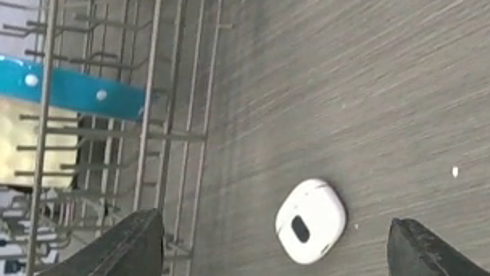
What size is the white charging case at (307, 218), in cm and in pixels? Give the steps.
Real span ≈ 4.4 cm
Endpoints: (287, 198), (332, 244)
Apparent span = √((332 − 287)² + (244 − 198)²) = 64 px
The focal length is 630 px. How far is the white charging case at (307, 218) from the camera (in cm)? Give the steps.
Distance = focal length × real span ÷ apparent span = 630 × 4.4 ÷ 64 = 43.3 cm
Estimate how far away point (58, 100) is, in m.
0.403
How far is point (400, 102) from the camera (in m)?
0.377
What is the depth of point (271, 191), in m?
0.464
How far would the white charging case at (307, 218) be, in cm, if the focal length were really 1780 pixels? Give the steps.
Distance = focal length × real span ÷ apparent span = 1780 × 4.4 ÷ 64 = 122.4 cm
